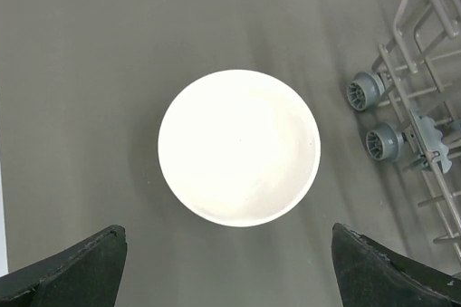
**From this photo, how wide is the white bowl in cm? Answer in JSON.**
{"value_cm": 11.4}

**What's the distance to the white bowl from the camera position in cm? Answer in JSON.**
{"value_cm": 30.3}

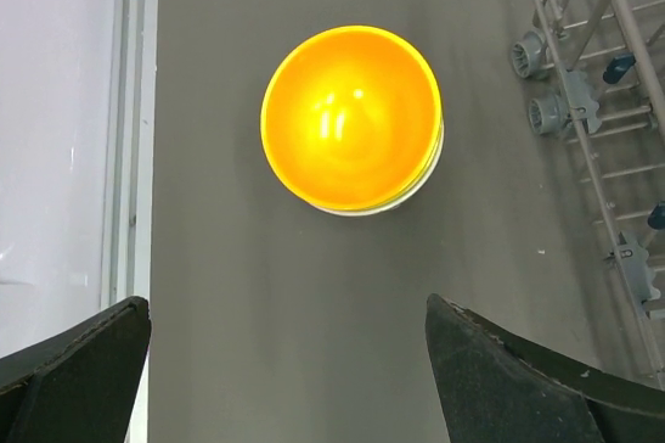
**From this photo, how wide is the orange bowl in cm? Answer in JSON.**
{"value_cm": 10.9}

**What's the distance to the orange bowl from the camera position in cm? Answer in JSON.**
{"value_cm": 31.7}

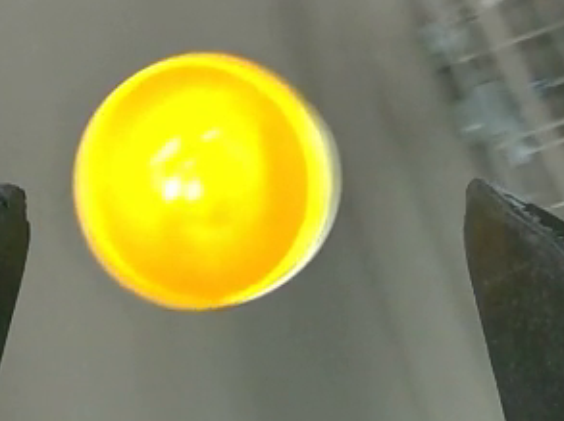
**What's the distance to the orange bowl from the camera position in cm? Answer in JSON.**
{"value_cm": 36.1}

